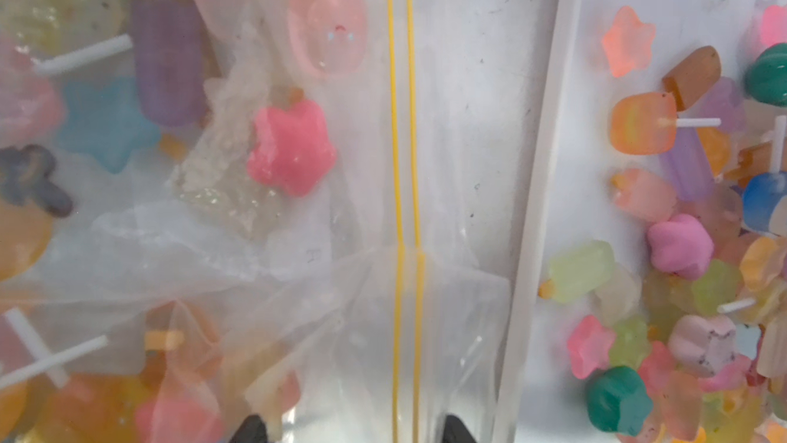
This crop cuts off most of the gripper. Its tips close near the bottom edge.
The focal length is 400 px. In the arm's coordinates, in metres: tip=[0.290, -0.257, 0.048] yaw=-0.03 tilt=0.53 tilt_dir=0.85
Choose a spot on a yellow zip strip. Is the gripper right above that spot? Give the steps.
Yellow zip strip: at (397, 354)
Going straight down, the gripper lands at: (327, 385)
Offset right in the image ≈ 0.023 m
Offset up in the image ≈ 0.006 m
Image right, in the arm's axes = (cos(yaw), sin(yaw)) = (cos(-0.03), sin(-0.03)) = (1.000, -0.030)
Image up, in the arm's axes = (-sin(yaw), cos(yaw)) = (0.030, 1.000)
Move = offset right * image right + offset up * image up = 0.023 * (1.000, -0.030) + 0.006 * (0.030, 1.000) = (0.023, 0.005) m
Goal = tip + move = (0.290, -0.257) + (0.023, 0.005) = (0.313, -0.252) m
Distance to move = sqrt(0.023^2 + 0.005^2) = 0.024 m
Lined up (within 0.02 m)? 0.024 >= 0.02, so no
